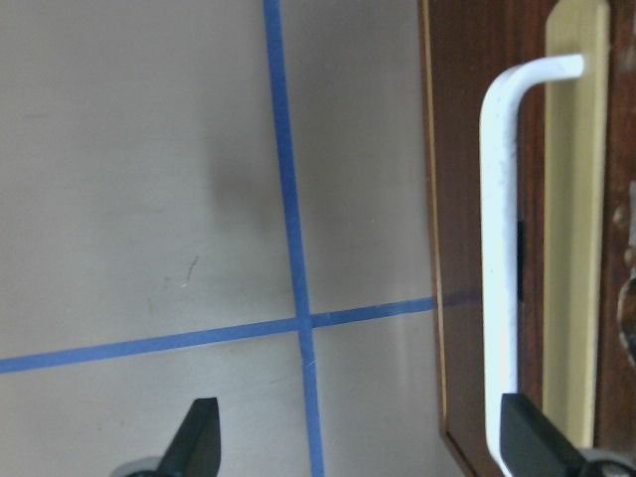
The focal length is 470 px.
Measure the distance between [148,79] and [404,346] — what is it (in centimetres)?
25.8

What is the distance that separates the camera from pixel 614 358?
16.8 cm

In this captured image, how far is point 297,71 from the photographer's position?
296mm

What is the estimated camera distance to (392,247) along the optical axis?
335 mm

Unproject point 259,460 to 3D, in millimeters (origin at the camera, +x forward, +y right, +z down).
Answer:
(359, -51, 172)

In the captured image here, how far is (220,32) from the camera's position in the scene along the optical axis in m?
0.284

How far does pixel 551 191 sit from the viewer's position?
0.589 ft

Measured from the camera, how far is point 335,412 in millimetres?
363

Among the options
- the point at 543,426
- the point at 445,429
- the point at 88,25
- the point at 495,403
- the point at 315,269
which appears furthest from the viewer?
the point at 445,429

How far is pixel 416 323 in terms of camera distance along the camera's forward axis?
1.159 ft

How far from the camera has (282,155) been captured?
30.9cm

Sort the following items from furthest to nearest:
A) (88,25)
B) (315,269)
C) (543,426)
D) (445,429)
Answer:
(445,429) → (315,269) → (88,25) → (543,426)

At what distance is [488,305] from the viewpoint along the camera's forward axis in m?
0.195

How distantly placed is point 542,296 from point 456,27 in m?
0.155

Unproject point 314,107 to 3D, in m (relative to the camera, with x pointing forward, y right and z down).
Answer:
(0.303, -0.008, -0.085)

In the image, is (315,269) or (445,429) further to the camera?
(445,429)

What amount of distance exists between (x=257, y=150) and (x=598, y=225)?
0.675 feet

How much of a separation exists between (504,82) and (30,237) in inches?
11.40

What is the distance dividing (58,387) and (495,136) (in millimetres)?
324

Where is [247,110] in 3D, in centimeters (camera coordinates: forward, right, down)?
(29.7, -5.0, -8.1)

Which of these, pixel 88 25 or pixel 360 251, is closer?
pixel 88 25

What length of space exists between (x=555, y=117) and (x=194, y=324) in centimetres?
25.8

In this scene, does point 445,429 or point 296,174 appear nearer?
point 296,174
